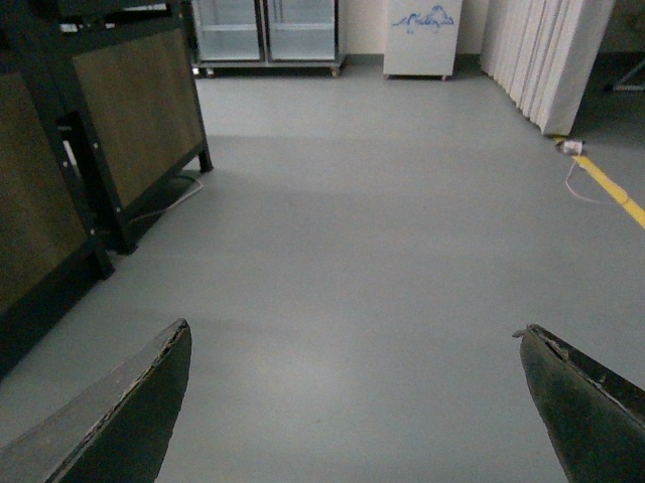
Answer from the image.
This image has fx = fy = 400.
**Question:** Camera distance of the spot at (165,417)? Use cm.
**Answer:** Its depth is about 8.6 centimeters.

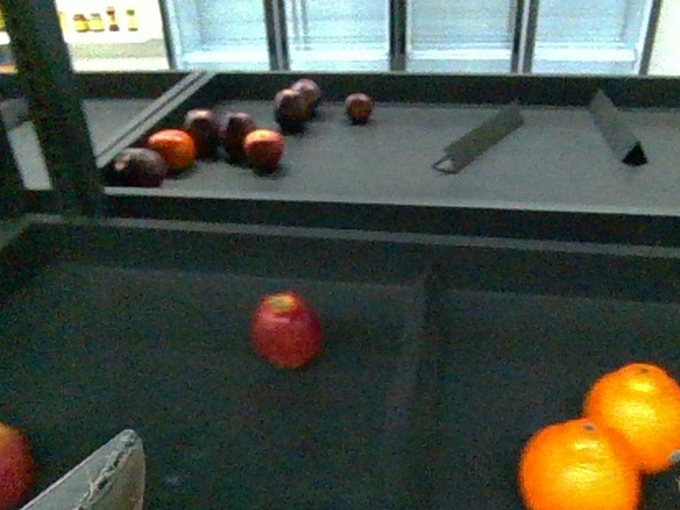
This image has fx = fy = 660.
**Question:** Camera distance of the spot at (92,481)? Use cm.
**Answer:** Its depth is about 8.2 centimeters.

